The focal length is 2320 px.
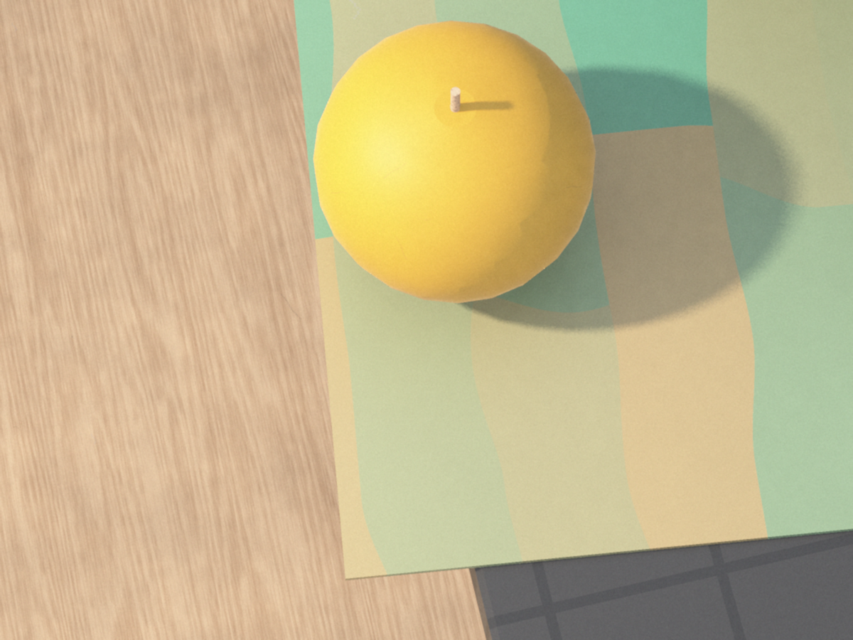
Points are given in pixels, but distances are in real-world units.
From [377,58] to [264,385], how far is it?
0.99 m

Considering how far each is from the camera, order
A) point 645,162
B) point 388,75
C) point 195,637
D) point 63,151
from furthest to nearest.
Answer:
1. point 63,151
2. point 195,637
3. point 645,162
4. point 388,75

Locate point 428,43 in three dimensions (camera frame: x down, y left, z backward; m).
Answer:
(-0.074, -0.001, -0.618)

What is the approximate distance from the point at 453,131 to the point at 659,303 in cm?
9.5

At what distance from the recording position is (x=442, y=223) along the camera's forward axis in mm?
606

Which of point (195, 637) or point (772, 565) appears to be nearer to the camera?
point (772, 565)

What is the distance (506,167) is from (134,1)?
1.14 meters

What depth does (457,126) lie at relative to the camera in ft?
1.98

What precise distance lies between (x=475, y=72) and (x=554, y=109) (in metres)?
0.02

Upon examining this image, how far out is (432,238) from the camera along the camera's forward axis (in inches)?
23.94

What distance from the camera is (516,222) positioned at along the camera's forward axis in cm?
60.9

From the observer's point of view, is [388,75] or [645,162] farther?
[645,162]

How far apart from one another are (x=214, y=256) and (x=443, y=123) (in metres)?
1.04

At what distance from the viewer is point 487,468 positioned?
0.65 metres

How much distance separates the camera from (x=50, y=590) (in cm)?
155.5

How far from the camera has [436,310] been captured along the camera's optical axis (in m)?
0.66

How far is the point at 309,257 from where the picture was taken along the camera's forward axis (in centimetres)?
163.3

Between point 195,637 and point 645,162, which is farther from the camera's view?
point 195,637

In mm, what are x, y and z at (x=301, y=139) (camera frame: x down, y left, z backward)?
(-129, 90, -1663)

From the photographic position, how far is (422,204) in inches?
23.80

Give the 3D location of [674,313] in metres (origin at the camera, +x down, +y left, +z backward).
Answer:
(-0.002, -0.071, -0.662)

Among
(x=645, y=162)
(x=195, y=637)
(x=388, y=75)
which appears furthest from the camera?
(x=195, y=637)

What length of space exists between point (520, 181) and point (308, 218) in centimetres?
104.3
